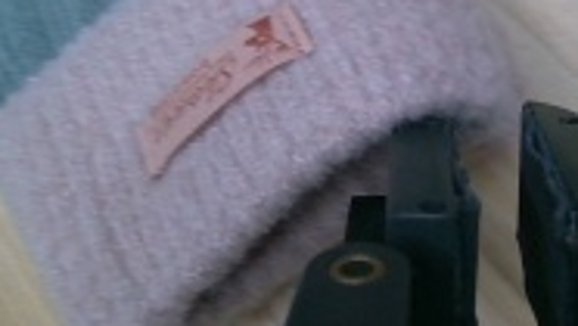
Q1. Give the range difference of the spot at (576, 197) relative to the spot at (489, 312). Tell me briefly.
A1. About -0.052 m.

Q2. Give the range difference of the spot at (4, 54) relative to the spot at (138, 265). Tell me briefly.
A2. About 0.033 m.

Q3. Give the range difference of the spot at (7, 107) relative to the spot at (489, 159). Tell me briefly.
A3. About 0.036 m.

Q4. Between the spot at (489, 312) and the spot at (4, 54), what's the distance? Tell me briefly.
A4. 0.109 m or so.

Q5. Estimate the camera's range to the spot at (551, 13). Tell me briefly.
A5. 0.127 m from the camera.

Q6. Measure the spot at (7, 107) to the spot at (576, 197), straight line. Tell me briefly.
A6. Best guess: 0.114 m.

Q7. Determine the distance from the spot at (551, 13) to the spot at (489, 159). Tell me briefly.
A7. Around 0.039 m.

